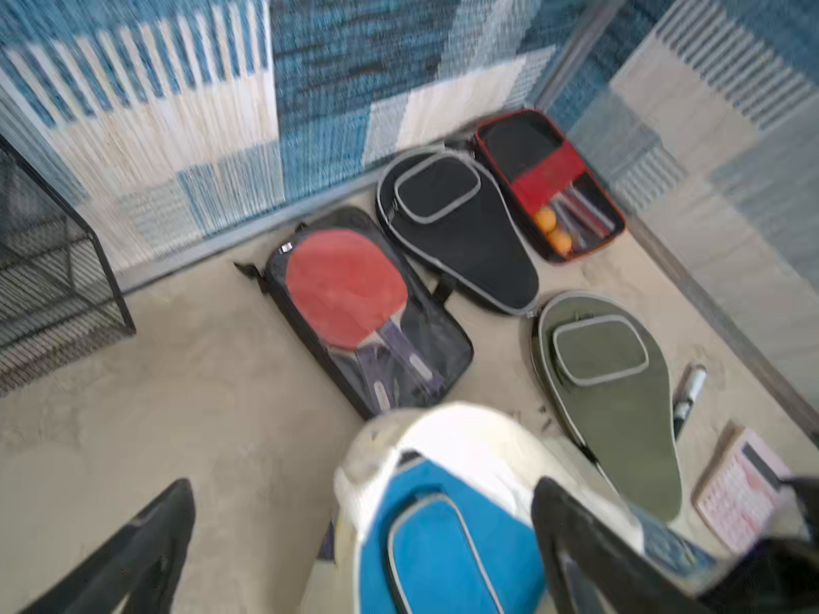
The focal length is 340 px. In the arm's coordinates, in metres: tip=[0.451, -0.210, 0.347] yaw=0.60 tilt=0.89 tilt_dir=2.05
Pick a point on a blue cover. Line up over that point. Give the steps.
Blue cover: pixel (427, 536)
Going straight down, the gripper lands at: (324, 468)
Error right in the image ≈ 0.095 m
Error up in the image ≈ -0.054 m
Image right, in the arm's axes = (cos(yaw), sin(yaw)) = (cos(0.60), sin(0.60)) = (0.825, 0.565)
Image up, in the arm's axes = (-sin(yaw), cos(yaw)) = (-0.565, 0.825)
Move = error right * image right + error up * image up = 0.095 * (0.825, 0.565) + (-0.054) * (-0.565, 0.825) = (0.109, 0.009) m
Target = tip + move = (0.451, -0.210) + (0.109, 0.009) = (0.560, -0.201) m
Length of the move = sqrt(0.109^2 + 0.009^2) = 0.109 m
Lined up to begin with (within 0.02 m)? 0.109 >= 0.02, so no
